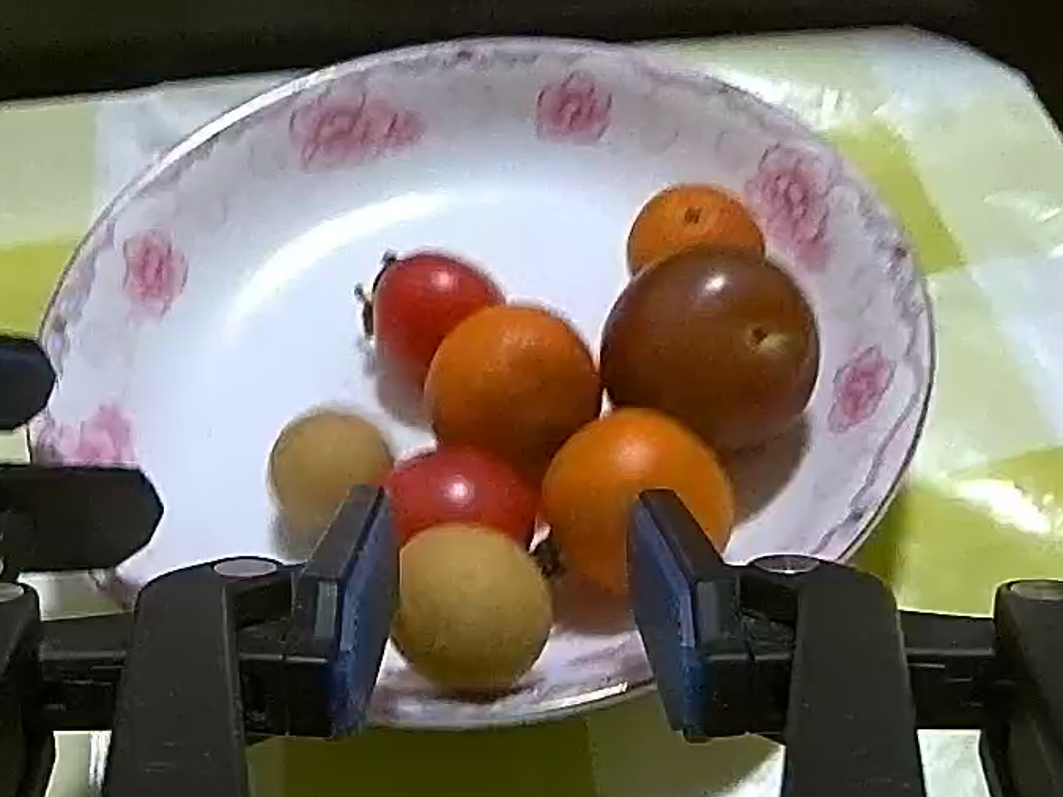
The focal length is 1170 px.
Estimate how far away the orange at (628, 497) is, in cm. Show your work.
Actual size ≈ 3.1 cm
Edge pixels: (553, 535), (715, 455)
Size in the image = √((715 − 553)² + (535 − 455)²) = 181 px
Distance from the camera = focal length × actual size ÷ size in the image = 1170 × 3.1 ÷ 181 = 20.0 cm
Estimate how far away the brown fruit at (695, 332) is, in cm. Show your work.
Actual size ≈ 4.0 cm
Edge pixels: (620, 298), (813, 386)
Size in the image = √((813 − 620)² + (386 − 298)²) = 212 px
Distance from the camera = focal length × actual size ÷ size in the image = 1170 × 4.0 ÷ 212 = 22.1 cm
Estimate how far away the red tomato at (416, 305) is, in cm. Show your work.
Actual size ≈ 2.5 cm
Edge pixels: (377, 347), (460, 261)
Size in the image = √((460 − 377)² + (347 − 261)²) = 120 px
Distance from the camera = focal length × actual size ÷ size in the image = 1170 × 2.5 ÷ 120 = 24.4 cm
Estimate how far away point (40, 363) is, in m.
0.19
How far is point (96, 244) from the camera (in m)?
0.25
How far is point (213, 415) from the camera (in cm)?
24.4
